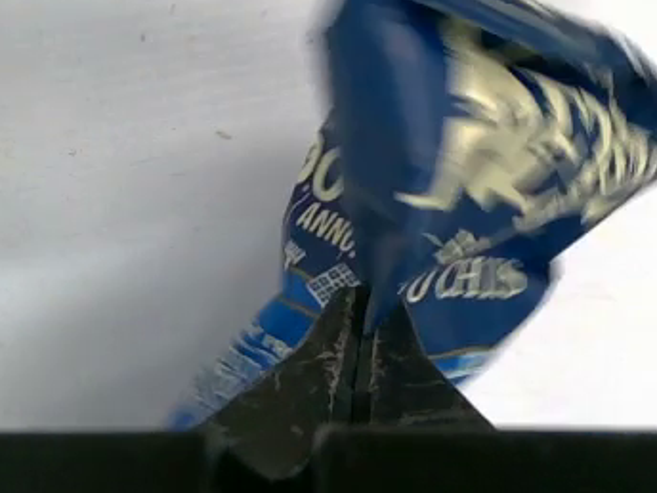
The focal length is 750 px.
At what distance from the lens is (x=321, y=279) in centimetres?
15.7

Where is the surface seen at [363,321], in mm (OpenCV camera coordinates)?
(6, 13, 126)

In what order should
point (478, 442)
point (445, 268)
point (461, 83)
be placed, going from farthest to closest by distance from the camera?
1. point (445, 268)
2. point (461, 83)
3. point (478, 442)

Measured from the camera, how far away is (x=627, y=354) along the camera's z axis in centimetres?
28.3

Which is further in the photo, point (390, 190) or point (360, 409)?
point (390, 190)

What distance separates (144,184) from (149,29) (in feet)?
0.141

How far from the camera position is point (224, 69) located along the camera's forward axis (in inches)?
8.31

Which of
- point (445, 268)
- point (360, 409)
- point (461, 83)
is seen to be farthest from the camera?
point (445, 268)

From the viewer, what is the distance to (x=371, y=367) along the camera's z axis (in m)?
0.102

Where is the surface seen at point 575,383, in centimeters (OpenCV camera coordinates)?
(9.5, 5.2, 28.1)

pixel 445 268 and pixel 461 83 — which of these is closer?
pixel 461 83

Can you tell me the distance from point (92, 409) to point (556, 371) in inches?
6.40

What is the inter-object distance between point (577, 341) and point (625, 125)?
143 mm

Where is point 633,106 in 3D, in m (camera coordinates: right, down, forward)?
(0.064, -0.030, 0.152)

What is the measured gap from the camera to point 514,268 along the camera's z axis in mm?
164

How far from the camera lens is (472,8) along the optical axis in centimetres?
11.9

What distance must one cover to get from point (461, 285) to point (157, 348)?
116 mm

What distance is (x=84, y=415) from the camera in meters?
0.238

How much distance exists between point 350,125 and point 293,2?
99mm

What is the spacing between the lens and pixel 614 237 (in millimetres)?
262

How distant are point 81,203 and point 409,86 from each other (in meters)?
0.130

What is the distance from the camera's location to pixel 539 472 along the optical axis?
32 millimetres

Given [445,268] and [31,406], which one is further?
[31,406]
